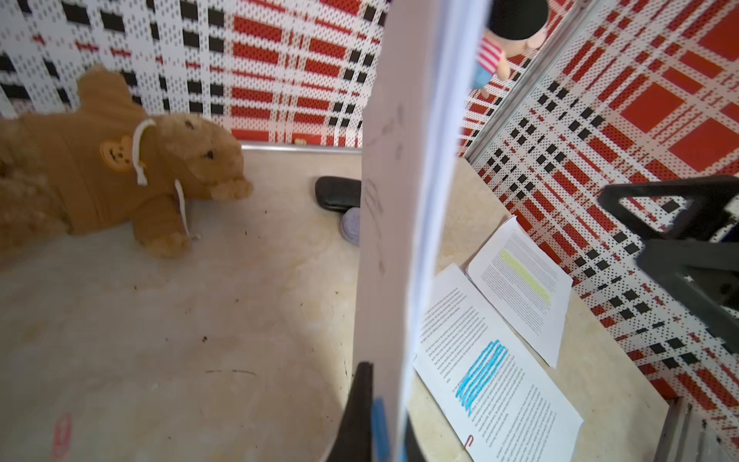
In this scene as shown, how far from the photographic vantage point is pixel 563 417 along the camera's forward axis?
1.333ft

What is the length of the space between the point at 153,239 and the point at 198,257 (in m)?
0.049

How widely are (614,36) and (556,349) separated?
65.9 cm

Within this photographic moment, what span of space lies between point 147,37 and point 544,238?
3.052 ft

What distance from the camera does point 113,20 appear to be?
1.043 ft

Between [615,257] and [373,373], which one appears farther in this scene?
[615,257]

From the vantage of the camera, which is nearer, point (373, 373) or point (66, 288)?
point (373, 373)

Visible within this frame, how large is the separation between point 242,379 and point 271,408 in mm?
42

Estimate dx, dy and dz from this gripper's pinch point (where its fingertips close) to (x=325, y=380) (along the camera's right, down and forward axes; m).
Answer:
(-0.057, 0.115, 0.207)

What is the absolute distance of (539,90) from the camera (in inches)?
28.29

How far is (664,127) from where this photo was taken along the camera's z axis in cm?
54.2

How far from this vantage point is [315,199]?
465 mm

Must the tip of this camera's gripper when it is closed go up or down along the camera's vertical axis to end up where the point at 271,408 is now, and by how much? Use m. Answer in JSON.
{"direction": "down", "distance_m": 0.123}

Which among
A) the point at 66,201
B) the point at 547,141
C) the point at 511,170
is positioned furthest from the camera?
the point at 511,170

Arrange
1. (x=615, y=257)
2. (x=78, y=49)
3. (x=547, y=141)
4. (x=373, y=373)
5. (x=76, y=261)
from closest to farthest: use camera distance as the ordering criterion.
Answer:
(x=373, y=373) < (x=76, y=261) < (x=78, y=49) < (x=615, y=257) < (x=547, y=141)

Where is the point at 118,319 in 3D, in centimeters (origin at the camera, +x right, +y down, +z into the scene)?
(-25.6, 8.5, 25.9)

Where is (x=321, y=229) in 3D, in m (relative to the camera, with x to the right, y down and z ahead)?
(-0.086, 0.001, 0.430)

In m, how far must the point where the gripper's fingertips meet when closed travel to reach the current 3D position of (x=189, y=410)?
0.250

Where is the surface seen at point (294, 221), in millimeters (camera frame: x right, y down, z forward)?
(-127, -11, 417)

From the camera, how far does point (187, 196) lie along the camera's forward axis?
0.333 m

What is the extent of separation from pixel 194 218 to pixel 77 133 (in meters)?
0.132

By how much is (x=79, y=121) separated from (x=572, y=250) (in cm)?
95.5

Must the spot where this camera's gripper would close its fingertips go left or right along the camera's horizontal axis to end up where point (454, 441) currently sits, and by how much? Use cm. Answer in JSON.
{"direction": "right", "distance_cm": 10.1}

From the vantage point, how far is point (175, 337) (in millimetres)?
269

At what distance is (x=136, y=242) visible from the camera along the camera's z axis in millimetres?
306

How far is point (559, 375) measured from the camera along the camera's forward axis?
0.456m
